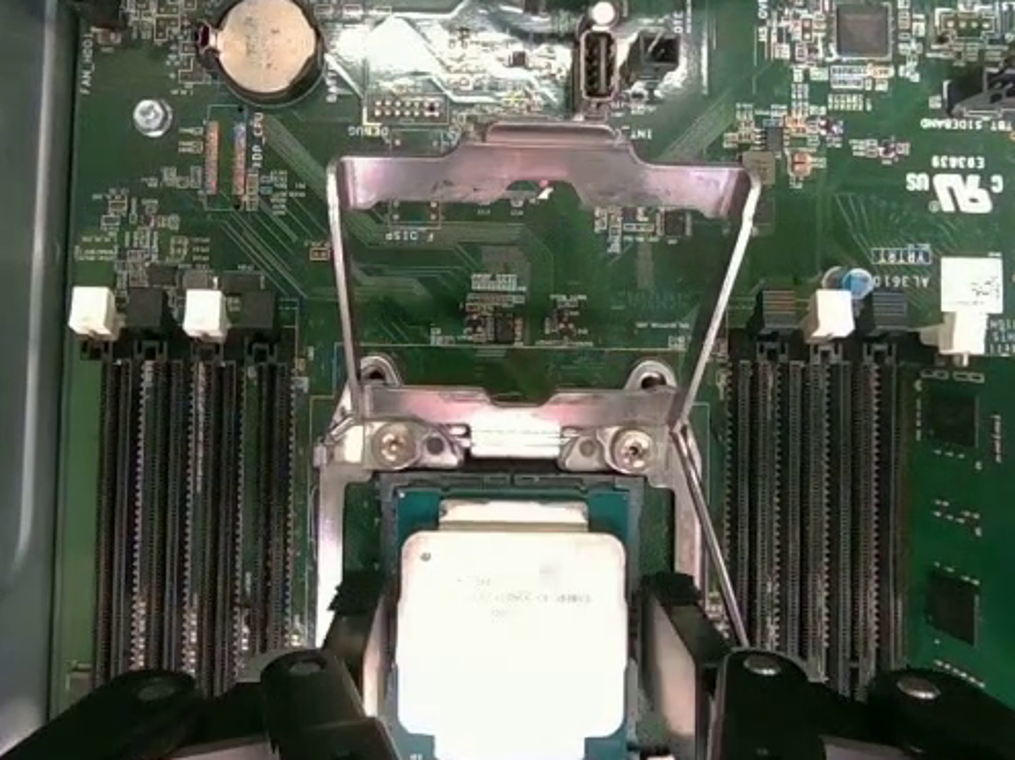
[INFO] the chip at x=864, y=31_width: 1 centimeter.
